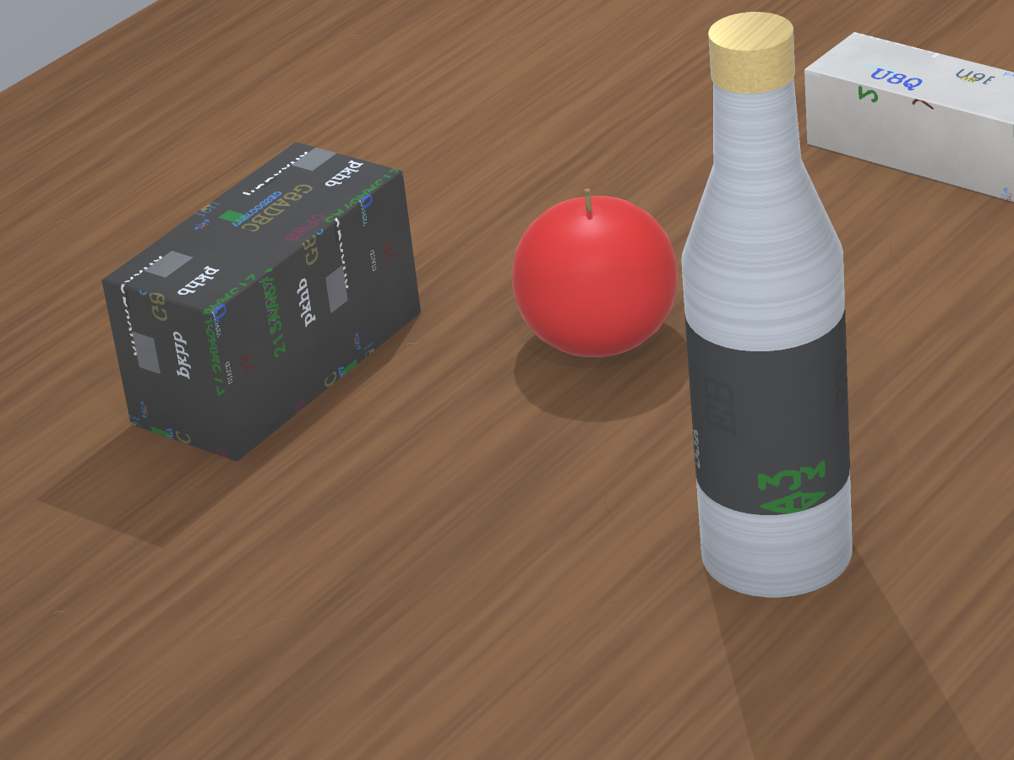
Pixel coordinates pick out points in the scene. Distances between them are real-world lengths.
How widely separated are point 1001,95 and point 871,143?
7.1cm

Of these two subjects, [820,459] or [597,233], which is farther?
[597,233]

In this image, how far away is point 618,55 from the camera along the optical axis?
1.490 metres

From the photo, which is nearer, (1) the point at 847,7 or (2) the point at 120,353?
(2) the point at 120,353

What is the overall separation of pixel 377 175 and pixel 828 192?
23.6 centimetres

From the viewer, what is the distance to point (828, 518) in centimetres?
108.3

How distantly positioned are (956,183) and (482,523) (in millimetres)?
331

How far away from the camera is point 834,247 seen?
103.2 cm

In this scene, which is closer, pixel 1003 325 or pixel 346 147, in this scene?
pixel 1003 325

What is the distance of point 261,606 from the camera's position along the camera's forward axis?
1121 mm

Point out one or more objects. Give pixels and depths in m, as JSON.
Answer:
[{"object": "bottle", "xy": [765, 333], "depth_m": 1.027}]

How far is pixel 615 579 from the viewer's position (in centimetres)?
111.4

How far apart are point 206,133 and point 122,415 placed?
0.258m

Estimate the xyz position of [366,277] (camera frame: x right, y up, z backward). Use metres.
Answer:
(-0.063, 0.046, -1.249)

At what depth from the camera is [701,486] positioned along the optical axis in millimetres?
1090

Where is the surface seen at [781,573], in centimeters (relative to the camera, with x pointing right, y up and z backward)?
(10.6, -7.5, -108.9)

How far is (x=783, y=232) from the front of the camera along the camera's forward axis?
101.4 cm

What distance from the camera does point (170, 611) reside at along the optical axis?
1.123 metres
